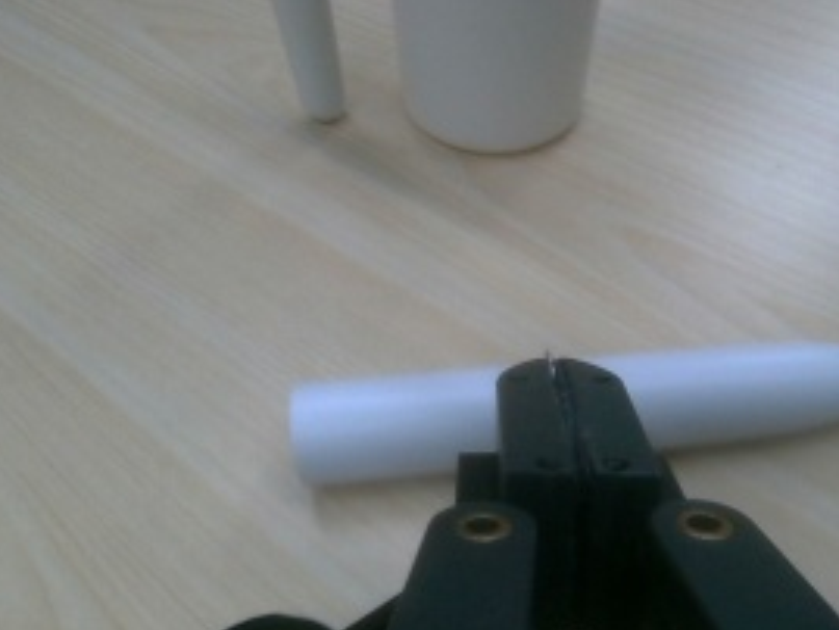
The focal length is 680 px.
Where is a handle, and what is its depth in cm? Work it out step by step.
Pixel: (307, 32)
Edges: (289, 60), (338, 51)
Size in pixels = √((338 - 289)² + (60 - 51)²) = 50 px
Physical size ≈ 1.8 cm
Distance = focal length × physical size / size in pixels = 680 × 1.8 / 50 = 24.5 cm
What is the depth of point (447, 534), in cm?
6.9
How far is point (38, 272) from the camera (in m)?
0.22
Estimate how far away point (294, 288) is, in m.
0.21
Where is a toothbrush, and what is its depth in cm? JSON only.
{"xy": [382, 428], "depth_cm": 16.2}
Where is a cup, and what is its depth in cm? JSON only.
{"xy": [491, 48], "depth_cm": 21.5}
